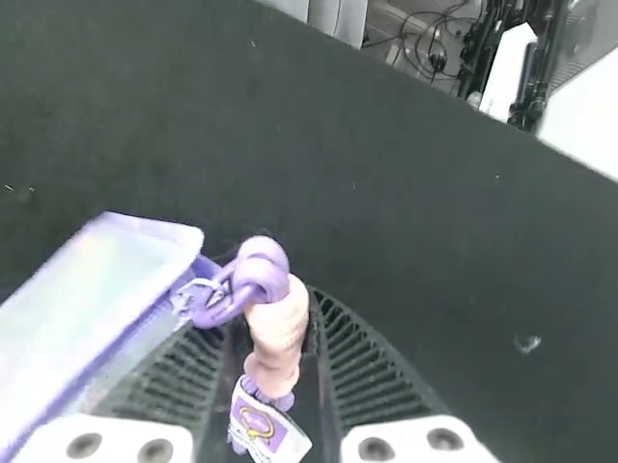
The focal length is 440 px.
If you stretched a string from point column 407, row 311 straight to point column 157, row 131, how long would it be (millimetres)? roughly 232mm
Guess how far point column 407, row 311 is from the lens. Give it in millimetres. roughly 328mm
please estimate depth for point column 221, row 336
Give it in millimetres. roughly 111mm
Work out whether point column 171, row 152 or point column 412, row 46 is the more distant one. point column 412, row 46
What is the distance between the camera and point column 102, row 62 (millimetres)? roughly 339mm
camera to point column 562, row 315 distance pls
Give it in millimetres. roughly 343mm
Estimate depth: point column 157, row 131. Give it in millimetres. roughly 333mm
